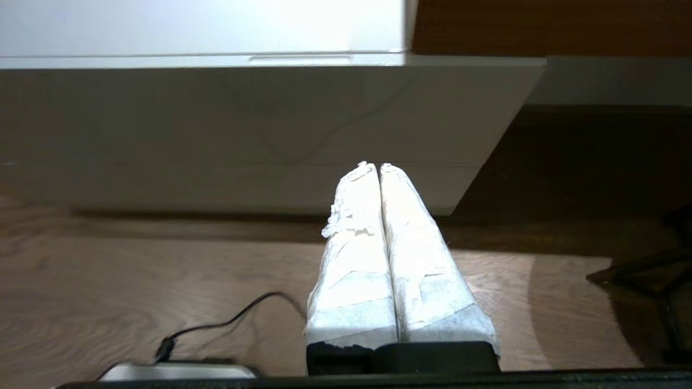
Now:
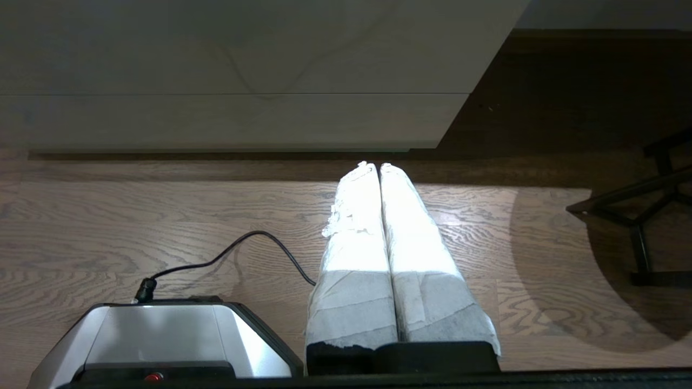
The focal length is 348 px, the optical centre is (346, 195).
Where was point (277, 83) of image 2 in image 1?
[302, 157]
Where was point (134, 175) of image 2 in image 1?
[163, 233]
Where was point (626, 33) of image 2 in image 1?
[632, 108]
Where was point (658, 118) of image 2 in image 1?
[673, 188]
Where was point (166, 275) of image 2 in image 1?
[184, 335]
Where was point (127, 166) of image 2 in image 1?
[157, 224]
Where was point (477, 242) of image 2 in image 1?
[494, 310]
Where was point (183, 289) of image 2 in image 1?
[197, 350]
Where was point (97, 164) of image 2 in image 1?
[129, 222]
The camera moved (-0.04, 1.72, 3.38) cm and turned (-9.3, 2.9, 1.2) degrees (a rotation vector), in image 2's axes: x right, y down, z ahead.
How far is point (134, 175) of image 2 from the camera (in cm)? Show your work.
Match in image 1: (163, 233)
Lens distortion: small
Without the rotation = (163, 233) rotated by (9.3, -2.9, -1.2) degrees = (141, 181)
Disparity in x = 141 - 134 = 7 px, too small to triangulate
Depth by eye ≈ 90.5 cm
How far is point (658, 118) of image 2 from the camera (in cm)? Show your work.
Match in image 1: (673, 188)
Lens distortion: too large to triangulate
Depth by eye ≈ 92.1 cm
